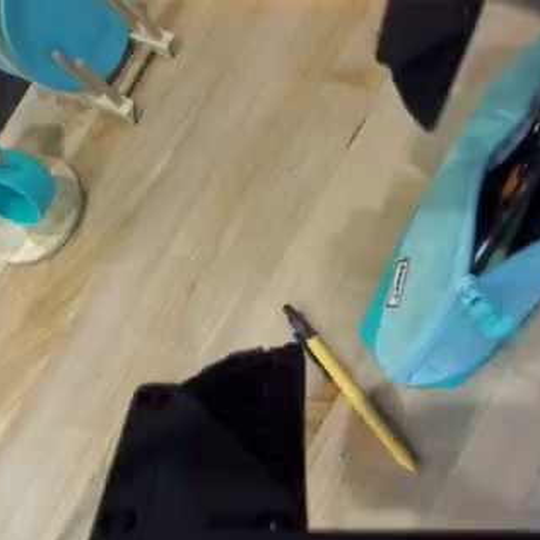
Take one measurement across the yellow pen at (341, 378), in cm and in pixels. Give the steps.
Actual span ~ 14.7 cm
Edges: (284, 306), (414, 469)
Apparent span = sqrt((414 - 284)**2 + (469 - 306)**2) = 208 px
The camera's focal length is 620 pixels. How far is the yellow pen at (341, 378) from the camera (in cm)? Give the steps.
Depth = focal length * actual span / apparent span = 620 * 14.7 / 208 = 43.8 cm
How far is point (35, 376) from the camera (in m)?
0.514
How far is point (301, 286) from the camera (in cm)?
46.8
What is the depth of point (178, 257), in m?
0.502
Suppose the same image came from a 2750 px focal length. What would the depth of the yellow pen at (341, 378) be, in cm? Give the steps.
Depth = focal length * actual span / apparent span = 2750 * 14.7 / 208 = 194.4 cm
